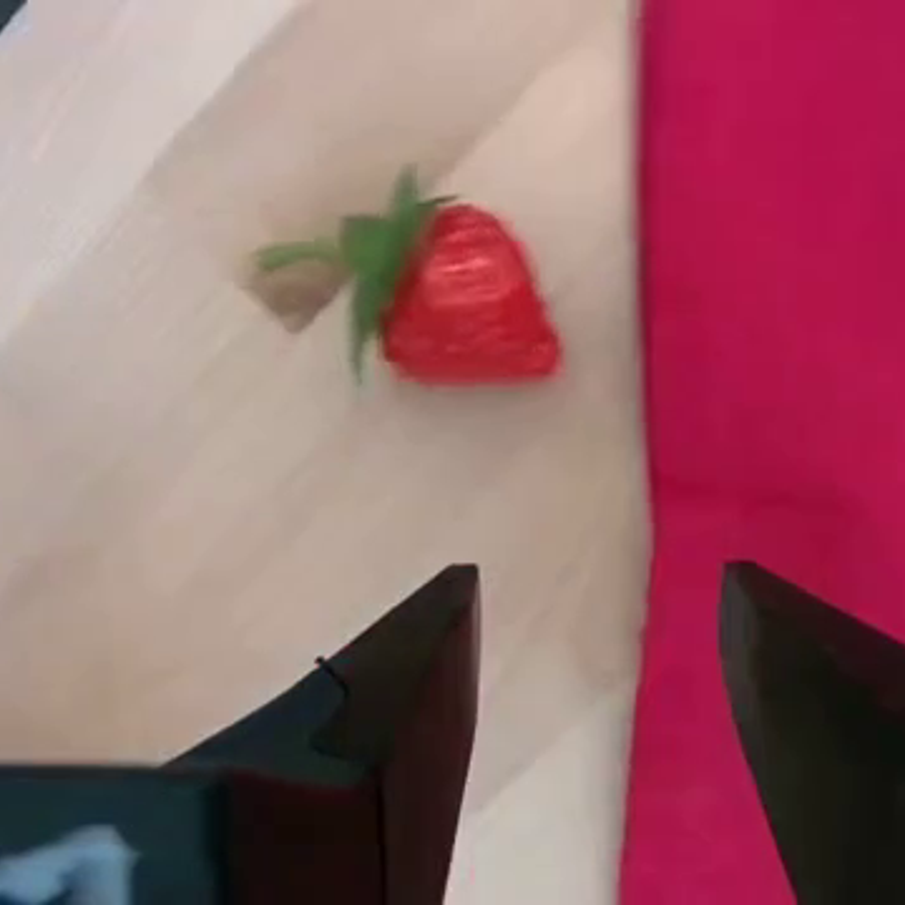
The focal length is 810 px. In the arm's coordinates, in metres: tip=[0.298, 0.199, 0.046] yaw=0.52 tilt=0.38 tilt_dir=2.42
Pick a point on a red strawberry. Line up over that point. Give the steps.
Red strawberry: pixel (456, 300)
Going straight down, the gripper lands at: (606, 553)
Error right in the picture ≈ -0.023 m
Error up in the picture ≈ 0.043 m
Picture right, in the arm's axes = (cos(yaw), sin(yaw)) = (cos(0.52), sin(0.52)) = (0.868, 0.497)
Picture up, in the arm's axes = (-sin(yaw), cos(yaw)) = (-0.497, 0.868)
Move = error right × picture right + error up × picture up = -0.023 × (0.868, 0.497) + 0.043 × (-0.497, 0.868) = (-0.041, 0.026) m
Target = tip + move = (0.298, 0.199) + (-0.041, 0.026) = (0.257, 0.225) m
Distance to move = √((-0.041)² + 0.026²) = 0.049 m
Already lined up (within 0.02 m)? 0.049 ≥ 0.02, so no
